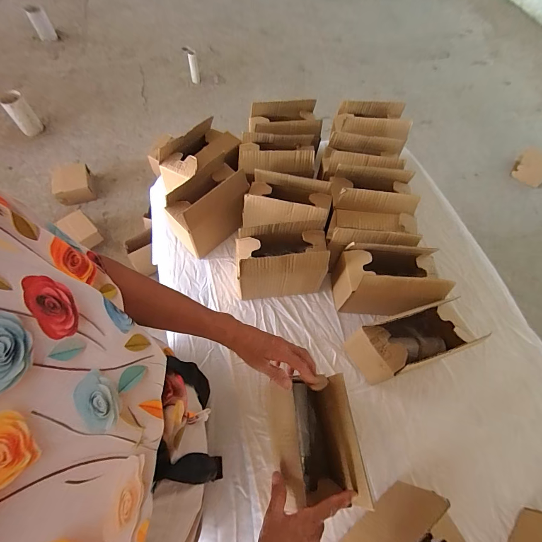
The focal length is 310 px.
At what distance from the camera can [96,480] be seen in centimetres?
20.0

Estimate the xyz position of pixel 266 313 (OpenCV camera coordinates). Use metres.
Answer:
(-0.010, 0.095, 0.699)

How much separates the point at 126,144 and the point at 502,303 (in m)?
2.017

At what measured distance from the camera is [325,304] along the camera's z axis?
70.7cm

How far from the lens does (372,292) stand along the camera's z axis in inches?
23.58

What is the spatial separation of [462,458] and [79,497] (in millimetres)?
659

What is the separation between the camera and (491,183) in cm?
189.4

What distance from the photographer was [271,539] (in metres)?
0.356

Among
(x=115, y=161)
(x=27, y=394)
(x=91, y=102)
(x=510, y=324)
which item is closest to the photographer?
(x=27, y=394)

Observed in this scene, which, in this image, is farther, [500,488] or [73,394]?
[500,488]

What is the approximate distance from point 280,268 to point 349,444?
12.10 inches

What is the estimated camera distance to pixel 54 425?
0.193 m

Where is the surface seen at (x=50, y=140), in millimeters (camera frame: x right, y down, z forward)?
(-1362, -805, 1882)

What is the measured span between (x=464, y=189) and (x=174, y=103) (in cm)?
191.0

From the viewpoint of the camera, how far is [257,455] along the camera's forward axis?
0.563 m

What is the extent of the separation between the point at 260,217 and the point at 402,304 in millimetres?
345

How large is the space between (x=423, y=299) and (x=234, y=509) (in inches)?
19.81

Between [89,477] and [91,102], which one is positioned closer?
[89,477]

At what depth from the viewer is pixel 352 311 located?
27.23 inches

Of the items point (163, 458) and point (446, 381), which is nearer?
point (163, 458)

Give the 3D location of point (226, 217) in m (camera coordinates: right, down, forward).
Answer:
(-0.107, -0.129, 0.739)

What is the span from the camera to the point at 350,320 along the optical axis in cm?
69.3

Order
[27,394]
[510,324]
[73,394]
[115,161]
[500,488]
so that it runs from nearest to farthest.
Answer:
[27,394]
[73,394]
[500,488]
[510,324]
[115,161]
